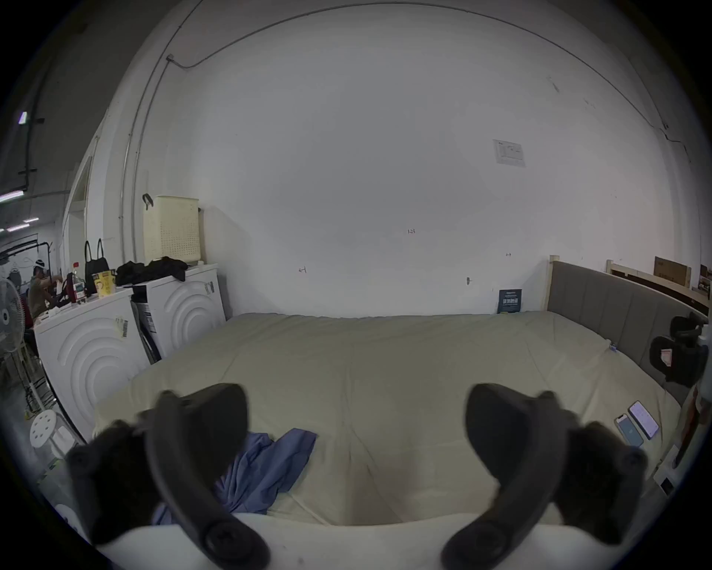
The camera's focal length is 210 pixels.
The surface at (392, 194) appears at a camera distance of 1087 millimeters.
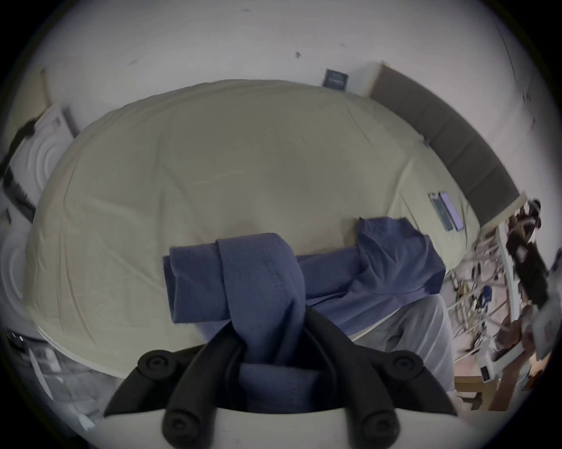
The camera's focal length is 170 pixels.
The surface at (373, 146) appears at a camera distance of 423 millimeters.
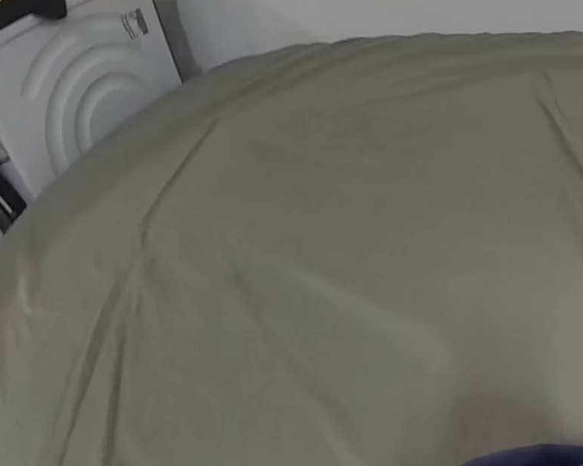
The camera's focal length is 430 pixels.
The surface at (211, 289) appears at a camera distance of 329 millimeters.
